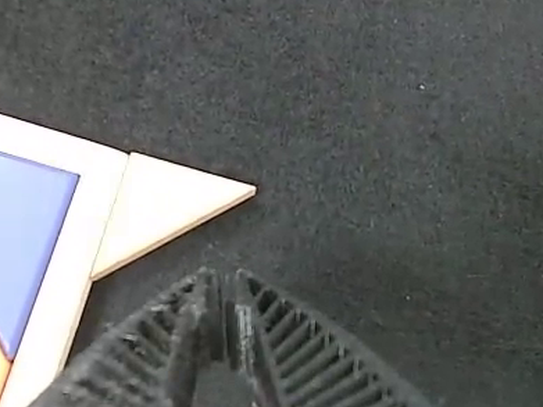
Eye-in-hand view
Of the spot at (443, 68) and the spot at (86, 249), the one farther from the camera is the spot at (443, 68).
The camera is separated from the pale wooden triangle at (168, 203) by 6.6 inches.
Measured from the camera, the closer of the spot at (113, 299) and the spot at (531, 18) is the spot at (113, 299).
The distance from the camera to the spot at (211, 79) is 7.3 inches.
